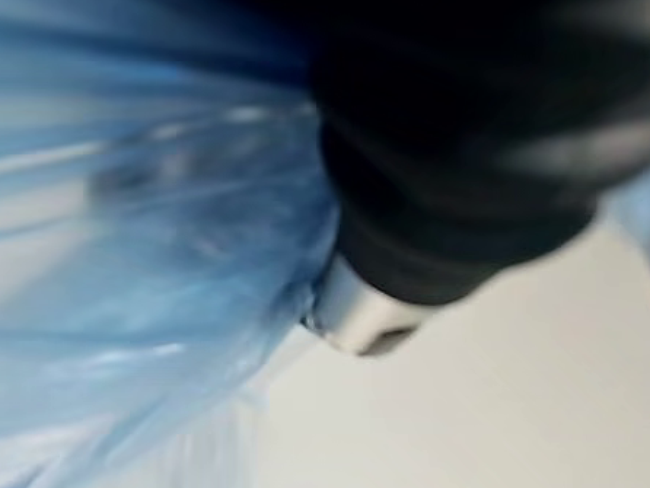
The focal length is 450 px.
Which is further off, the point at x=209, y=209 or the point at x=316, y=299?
The point at x=209, y=209.
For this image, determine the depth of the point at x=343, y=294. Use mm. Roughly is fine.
About 93mm.
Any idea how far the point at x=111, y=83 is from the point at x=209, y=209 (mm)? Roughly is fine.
About 46mm.
